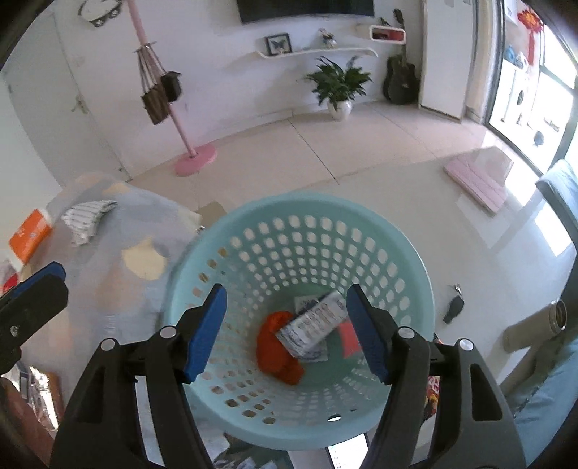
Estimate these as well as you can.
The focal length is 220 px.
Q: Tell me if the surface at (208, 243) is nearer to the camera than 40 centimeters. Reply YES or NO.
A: YES
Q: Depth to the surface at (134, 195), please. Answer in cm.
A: 23.4
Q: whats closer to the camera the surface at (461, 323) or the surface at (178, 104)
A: surface at (461, 323)
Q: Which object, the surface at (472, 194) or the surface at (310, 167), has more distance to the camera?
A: surface at (310, 167)
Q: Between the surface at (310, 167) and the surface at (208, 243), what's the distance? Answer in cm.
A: 111.9
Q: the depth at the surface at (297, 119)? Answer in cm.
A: 162.8
